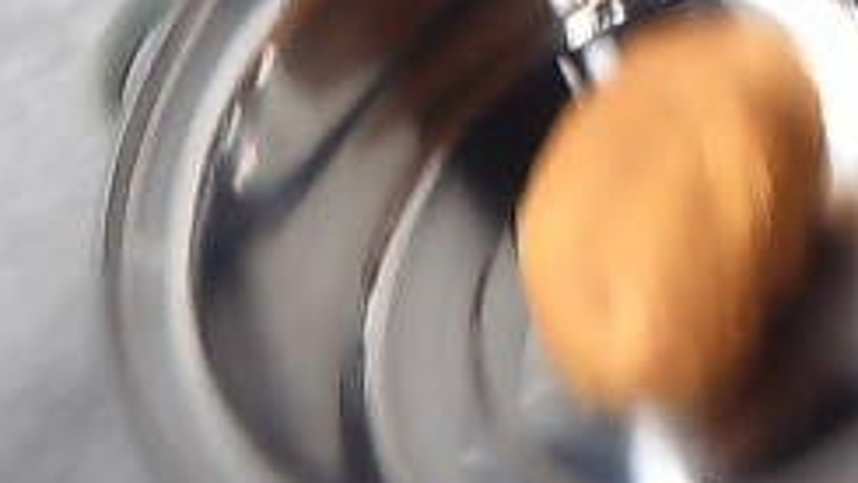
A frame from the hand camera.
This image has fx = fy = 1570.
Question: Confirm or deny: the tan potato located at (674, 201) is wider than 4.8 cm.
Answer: yes

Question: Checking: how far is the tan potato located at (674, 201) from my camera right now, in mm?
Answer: 344 mm

